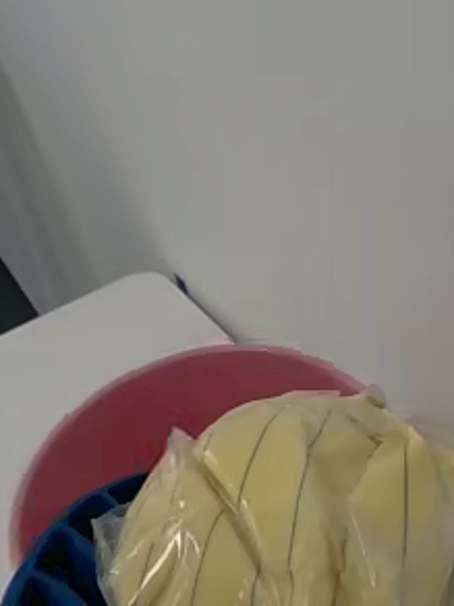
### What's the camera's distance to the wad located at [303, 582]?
9.8 centimeters

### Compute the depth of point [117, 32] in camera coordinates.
74.3 centimeters

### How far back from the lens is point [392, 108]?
41.6 centimeters

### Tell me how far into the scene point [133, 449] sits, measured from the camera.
44.0 centimeters

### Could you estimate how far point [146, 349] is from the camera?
80.0 centimeters

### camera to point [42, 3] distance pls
91.9 centimeters

